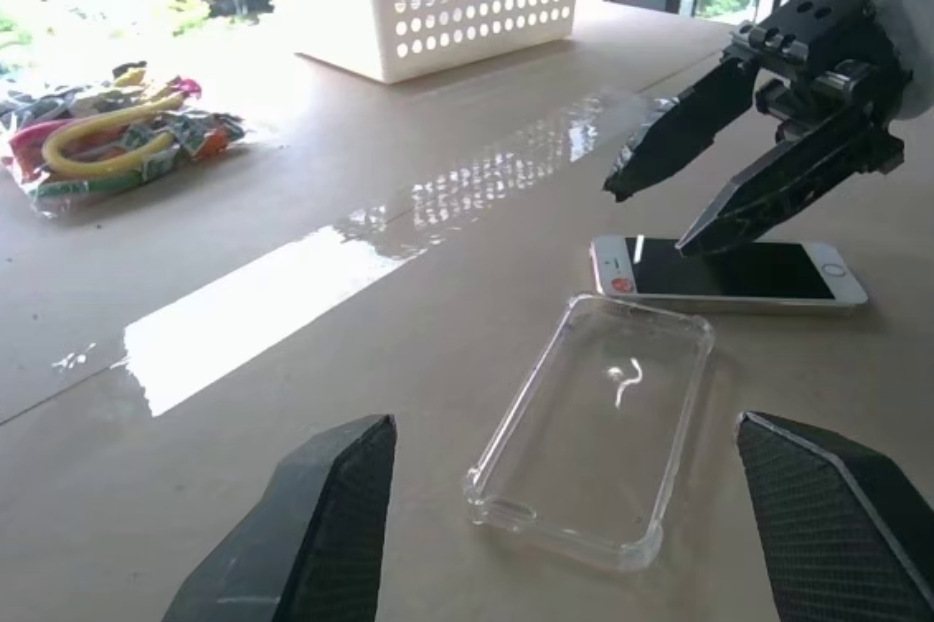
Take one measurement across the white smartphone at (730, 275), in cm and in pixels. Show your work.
Real size ~ 11.6 cm
Edge pixels: (593, 269), (857, 281)
Apparent size = sqrt((857 - 593)**2 + (281 - 269)**2) = 264 px
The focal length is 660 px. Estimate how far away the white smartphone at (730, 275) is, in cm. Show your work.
Depth = focal length * real size / apparent size = 660 * 11.6 / 264 = 29.0 cm
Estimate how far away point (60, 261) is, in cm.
30.1
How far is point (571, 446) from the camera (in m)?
0.219
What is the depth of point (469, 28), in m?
0.496
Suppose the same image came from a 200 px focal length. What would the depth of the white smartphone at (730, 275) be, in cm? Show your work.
Depth = focal length * real size / apparent size = 200 * 11.6 / 264 = 8.8 cm
